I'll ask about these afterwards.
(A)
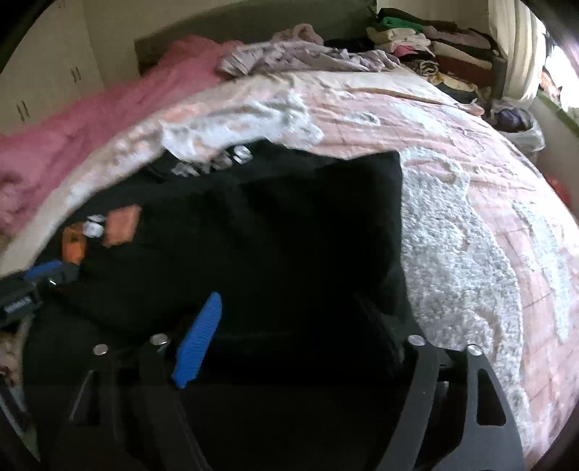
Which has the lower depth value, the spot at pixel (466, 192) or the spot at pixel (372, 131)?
The spot at pixel (466, 192) is closer to the camera.
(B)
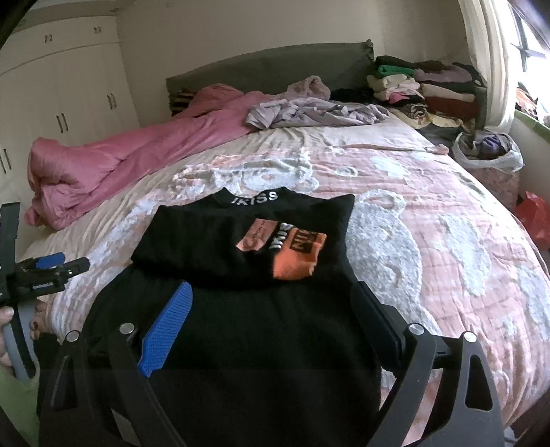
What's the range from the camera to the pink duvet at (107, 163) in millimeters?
That's 707 millimeters.
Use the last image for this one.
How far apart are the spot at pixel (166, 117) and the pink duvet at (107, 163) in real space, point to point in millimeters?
They're about 1859 millimeters apart.
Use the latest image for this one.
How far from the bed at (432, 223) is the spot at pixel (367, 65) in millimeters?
The distance is about 1929 millimeters.
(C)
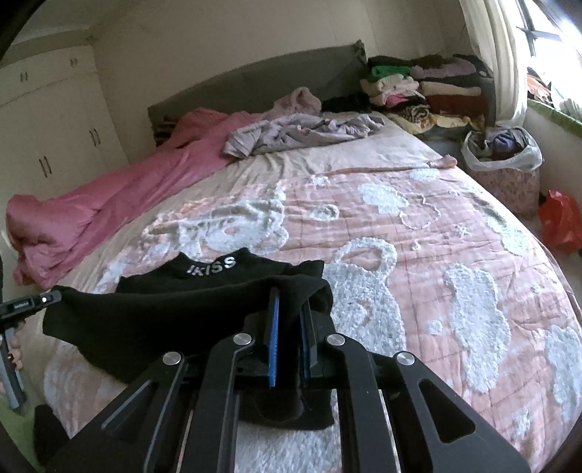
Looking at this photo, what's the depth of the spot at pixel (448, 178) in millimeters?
The camera is 437 millimeters from the spot at pixel (448, 178).
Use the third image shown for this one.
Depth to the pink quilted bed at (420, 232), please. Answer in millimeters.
323 millimeters from the camera.
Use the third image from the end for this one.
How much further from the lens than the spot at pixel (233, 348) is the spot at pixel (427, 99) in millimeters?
It's 268 millimeters deeper.
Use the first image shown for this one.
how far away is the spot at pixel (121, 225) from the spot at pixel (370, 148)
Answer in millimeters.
Best guess: 280 millimeters.
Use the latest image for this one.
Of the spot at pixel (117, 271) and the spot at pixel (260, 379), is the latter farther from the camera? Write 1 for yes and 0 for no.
0
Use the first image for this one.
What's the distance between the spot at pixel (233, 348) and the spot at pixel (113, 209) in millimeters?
The distance is about 213 millimeters.
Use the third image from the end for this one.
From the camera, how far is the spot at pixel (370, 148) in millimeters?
Maybe 228 millimeters.
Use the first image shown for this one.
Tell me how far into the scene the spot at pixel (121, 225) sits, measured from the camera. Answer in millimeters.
Depth: 174 millimeters.
